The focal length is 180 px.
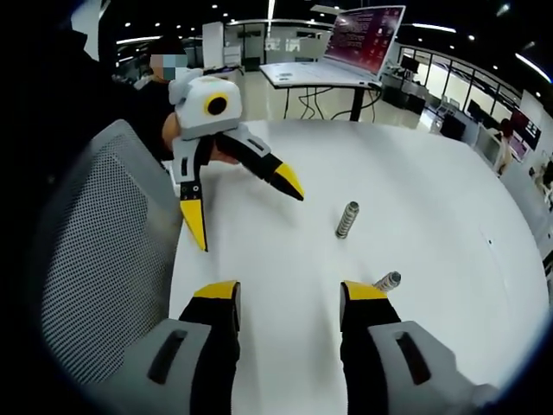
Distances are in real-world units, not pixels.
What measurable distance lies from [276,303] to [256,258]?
0.198ft

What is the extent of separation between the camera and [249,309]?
16.4 centimetres

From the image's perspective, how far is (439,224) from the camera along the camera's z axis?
0.239m

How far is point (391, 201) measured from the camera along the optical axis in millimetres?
275

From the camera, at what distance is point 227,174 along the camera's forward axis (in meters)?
0.313

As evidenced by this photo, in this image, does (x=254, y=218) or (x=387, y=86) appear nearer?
(x=254, y=218)

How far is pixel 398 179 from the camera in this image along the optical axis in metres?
0.318

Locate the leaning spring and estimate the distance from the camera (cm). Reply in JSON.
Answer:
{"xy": [388, 279], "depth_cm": 14.1}

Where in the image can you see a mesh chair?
[104,259]

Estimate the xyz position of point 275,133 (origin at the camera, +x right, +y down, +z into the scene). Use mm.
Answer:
(-21, -168, 422)

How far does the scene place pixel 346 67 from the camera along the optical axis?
1.325 feet

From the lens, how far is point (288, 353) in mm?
132

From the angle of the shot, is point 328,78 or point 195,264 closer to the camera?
point 195,264

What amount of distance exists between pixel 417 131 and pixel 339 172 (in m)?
0.529

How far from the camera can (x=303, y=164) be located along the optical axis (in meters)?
0.335

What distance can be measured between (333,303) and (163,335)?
0.554ft

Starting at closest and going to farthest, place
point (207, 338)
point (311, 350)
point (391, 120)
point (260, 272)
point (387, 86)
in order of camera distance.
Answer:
1. point (207, 338)
2. point (311, 350)
3. point (260, 272)
4. point (391, 120)
5. point (387, 86)

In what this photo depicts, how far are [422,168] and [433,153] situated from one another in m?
0.165

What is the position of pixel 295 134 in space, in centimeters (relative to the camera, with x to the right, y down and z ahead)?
(2.7, -16.6, 42.1)
